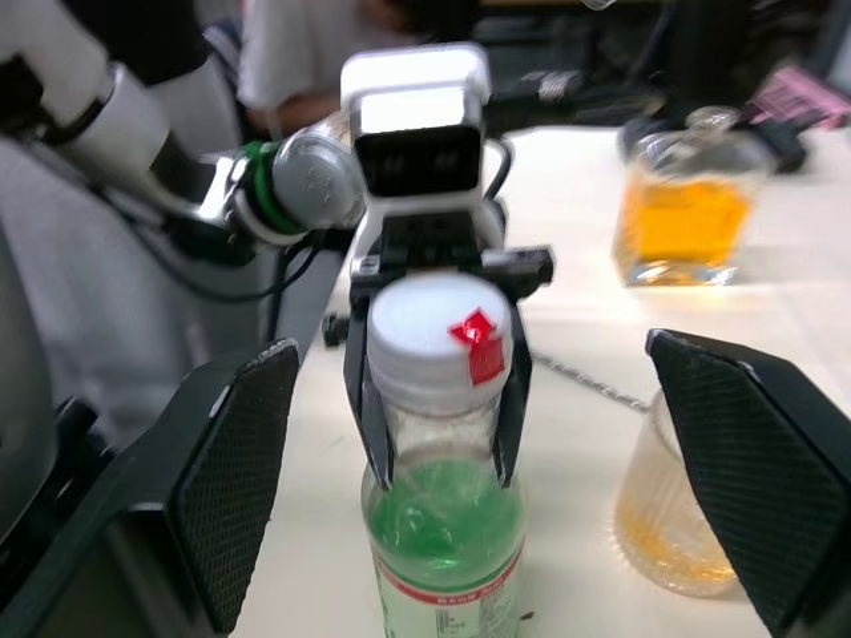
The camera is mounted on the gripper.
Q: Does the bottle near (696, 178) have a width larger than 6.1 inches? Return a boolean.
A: False
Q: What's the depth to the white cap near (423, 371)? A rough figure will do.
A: About 12 centimeters
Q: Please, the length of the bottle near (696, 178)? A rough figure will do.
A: About 15 centimeters
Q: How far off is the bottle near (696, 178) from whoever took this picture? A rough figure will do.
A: About 40 centimeters
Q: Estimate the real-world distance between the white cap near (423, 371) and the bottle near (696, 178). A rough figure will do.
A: About 37 centimeters
